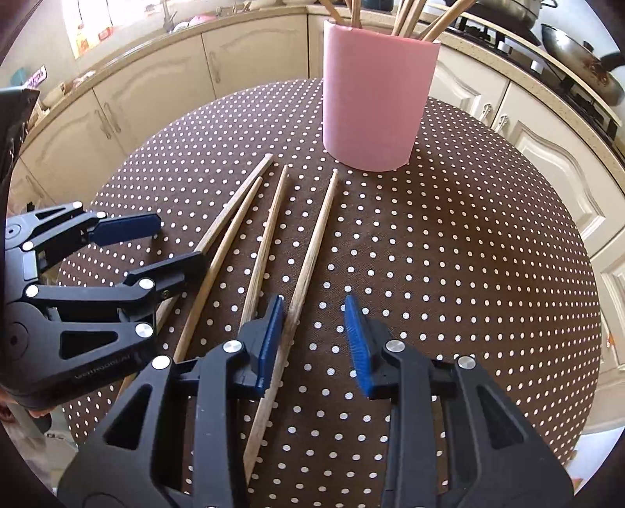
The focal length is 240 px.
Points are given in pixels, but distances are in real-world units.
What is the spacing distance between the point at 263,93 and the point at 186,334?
291mm

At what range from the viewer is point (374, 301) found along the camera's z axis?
0.131 metres

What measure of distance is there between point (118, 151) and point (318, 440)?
3.331 feet

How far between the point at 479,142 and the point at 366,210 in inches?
7.75

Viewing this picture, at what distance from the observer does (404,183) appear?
0.179m

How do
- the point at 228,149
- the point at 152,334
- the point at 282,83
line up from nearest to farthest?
the point at 152,334 → the point at 228,149 → the point at 282,83

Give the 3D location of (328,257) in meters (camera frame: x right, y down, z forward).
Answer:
(0.010, 0.009, 0.146)

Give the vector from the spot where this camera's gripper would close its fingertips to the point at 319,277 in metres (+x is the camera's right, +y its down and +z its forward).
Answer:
(0.003, -0.016, 0.010)

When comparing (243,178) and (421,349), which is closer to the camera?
(421,349)

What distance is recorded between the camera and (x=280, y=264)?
5.68 inches

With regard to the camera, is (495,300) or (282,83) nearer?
(495,300)

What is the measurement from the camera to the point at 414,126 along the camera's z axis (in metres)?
0.153

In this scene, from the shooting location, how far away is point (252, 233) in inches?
6.15

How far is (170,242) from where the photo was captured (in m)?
0.153

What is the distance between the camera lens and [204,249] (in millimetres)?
145

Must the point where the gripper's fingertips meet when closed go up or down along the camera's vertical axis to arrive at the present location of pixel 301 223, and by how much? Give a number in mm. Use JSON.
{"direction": "up", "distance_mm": 48}

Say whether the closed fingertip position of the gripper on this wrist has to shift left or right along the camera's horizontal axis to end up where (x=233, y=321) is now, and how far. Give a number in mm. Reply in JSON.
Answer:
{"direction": "left", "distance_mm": 46}

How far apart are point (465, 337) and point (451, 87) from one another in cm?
62.2

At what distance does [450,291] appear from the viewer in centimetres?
13.2

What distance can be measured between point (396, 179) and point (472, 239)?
76 mm

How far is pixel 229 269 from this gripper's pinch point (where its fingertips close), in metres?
0.058

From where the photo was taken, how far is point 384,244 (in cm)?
15.0

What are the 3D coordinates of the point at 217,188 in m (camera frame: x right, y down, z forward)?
(-0.076, -0.042, 0.179)

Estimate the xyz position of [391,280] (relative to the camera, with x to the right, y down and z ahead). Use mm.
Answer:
(47, 23, 137)

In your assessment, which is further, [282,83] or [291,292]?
[282,83]

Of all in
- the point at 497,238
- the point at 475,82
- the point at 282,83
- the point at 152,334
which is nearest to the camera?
the point at 152,334

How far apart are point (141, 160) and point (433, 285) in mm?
300
